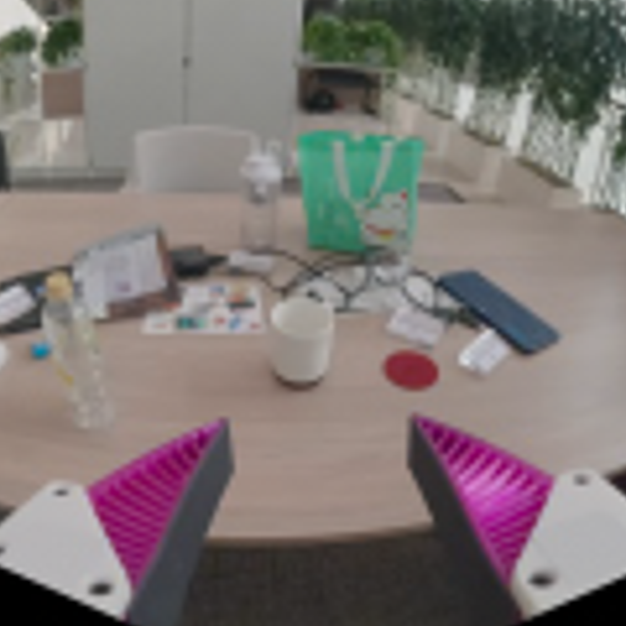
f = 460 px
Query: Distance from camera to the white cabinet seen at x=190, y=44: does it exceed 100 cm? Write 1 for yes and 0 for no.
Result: 1
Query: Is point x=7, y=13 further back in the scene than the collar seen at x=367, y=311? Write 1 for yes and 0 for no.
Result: No collar in view, so I can't say.
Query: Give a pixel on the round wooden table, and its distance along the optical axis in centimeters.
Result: x=263, y=425, 61.1 cm
